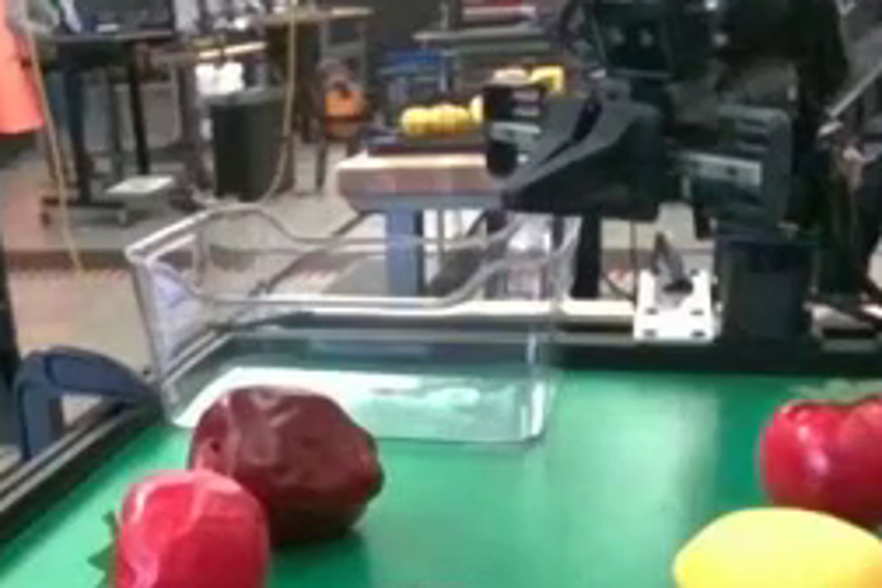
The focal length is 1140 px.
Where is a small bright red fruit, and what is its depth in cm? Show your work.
Location: (190, 526)
Edge pixels: (117, 560), (267, 560)
Apparent span = 267 − 117 = 150 px
Real span ≈ 5.8 cm
Depth = focal length × real span / apparent span = 1140 × 5.8 / 150 = 44.1 cm
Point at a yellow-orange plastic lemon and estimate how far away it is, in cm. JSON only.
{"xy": [789, 579], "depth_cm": 38.1}
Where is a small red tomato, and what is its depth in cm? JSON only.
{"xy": [841, 439], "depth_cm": 46.9}
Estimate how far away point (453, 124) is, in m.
1.990
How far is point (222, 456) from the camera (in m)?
0.496
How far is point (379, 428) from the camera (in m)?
0.647
